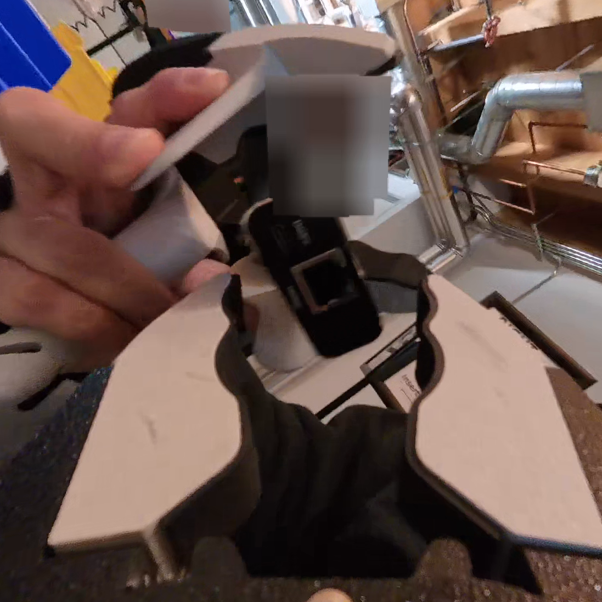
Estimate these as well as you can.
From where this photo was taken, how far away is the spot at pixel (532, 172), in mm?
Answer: 3403 millimeters.
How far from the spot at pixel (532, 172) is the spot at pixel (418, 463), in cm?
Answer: 394.2 centimeters.
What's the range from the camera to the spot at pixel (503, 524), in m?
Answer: 0.059 meters.
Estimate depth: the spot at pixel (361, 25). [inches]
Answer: 154.6 inches.
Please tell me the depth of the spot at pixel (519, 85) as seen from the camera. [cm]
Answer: 263.4 centimeters.
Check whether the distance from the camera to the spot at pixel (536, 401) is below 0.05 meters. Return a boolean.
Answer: False
